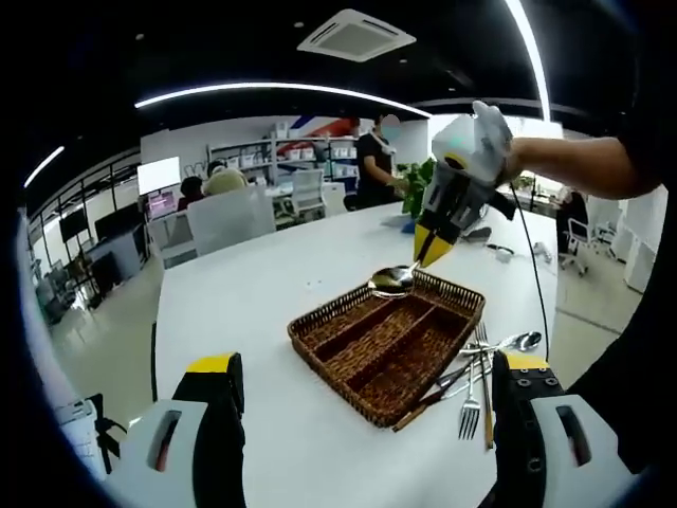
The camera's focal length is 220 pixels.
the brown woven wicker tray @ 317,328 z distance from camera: 45 cm.
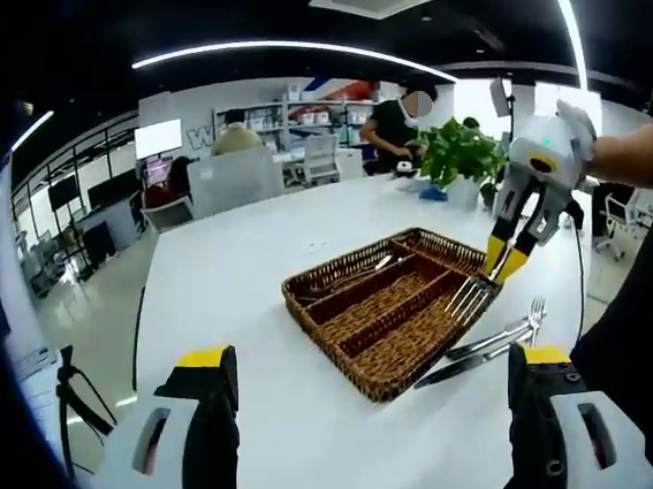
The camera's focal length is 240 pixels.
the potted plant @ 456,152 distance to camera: 70 cm.
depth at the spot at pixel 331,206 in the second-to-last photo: 348 cm.
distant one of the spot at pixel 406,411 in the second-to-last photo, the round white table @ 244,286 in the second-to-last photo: The round white table @ 244,286 in the second-to-last photo.
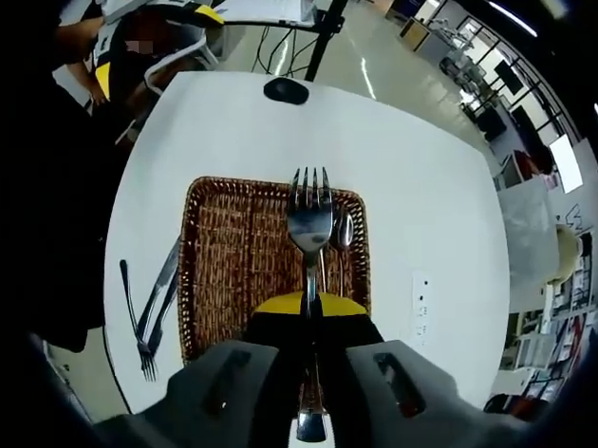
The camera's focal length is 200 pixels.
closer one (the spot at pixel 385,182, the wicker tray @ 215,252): The wicker tray @ 215,252.
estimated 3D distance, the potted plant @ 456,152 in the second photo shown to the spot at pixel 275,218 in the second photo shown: 68 cm.
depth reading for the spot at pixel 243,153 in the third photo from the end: 479 cm.
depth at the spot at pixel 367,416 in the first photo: 26 cm.
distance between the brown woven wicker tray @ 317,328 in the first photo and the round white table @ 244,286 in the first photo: 32 cm.
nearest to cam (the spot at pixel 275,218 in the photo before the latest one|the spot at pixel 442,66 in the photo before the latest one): The spot at pixel 275,218 in the photo before the latest one.
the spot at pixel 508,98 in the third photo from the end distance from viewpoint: 315 cm.
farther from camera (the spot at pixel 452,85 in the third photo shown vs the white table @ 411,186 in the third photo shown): The spot at pixel 452,85 in the third photo shown.
